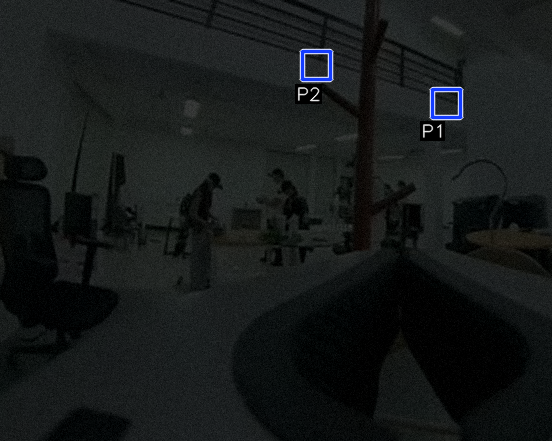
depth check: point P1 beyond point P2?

yep

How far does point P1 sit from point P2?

2.73 meters

